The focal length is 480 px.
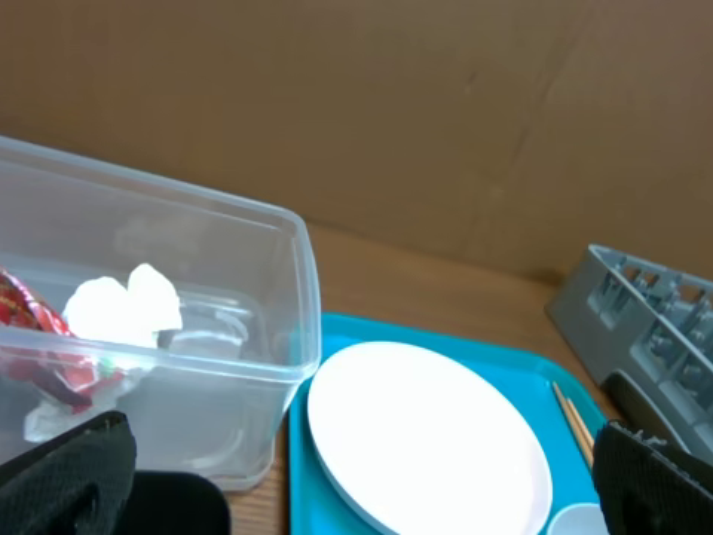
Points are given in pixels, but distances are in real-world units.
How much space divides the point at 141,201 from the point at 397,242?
37.3cm

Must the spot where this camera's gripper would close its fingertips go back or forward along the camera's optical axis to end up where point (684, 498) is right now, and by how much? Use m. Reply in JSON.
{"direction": "back", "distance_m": 0.027}

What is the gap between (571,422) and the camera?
0.439m

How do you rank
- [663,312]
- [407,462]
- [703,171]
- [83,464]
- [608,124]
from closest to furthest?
[83,464]
[407,462]
[663,312]
[608,124]
[703,171]

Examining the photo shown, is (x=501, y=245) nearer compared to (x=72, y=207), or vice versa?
(x=72, y=207)

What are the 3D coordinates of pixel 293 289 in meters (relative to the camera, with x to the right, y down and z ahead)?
(-0.042, 0.014, 0.322)

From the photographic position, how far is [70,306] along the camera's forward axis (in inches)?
12.33

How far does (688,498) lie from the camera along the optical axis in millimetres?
68

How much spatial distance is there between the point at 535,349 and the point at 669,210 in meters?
0.335

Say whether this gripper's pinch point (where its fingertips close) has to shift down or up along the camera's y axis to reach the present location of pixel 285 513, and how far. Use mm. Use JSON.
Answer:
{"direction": "down", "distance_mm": 109}

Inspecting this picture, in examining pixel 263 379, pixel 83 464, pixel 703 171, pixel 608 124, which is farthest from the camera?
pixel 703 171

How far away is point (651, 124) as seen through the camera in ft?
2.020

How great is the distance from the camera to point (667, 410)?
0.442m

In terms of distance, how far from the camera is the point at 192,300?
401mm

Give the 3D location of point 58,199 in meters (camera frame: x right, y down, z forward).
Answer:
(-0.211, -0.048, 0.343)

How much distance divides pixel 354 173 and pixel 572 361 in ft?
1.134

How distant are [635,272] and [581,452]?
0.331 metres

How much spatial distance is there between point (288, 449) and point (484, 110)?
1.478ft

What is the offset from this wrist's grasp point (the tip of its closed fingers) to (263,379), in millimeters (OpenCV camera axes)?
(-45, 19, 133)

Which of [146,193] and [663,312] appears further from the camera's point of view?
[663,312]

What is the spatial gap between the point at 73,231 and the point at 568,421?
449 mm

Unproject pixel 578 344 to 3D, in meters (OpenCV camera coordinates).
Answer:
(0.269, 0.093, 0.577)

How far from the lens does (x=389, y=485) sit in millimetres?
312

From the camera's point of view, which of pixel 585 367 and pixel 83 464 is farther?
pixel 585 367

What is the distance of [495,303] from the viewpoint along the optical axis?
2.017 ft

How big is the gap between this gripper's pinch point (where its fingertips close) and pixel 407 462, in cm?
26.2

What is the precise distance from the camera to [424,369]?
1.366 feet
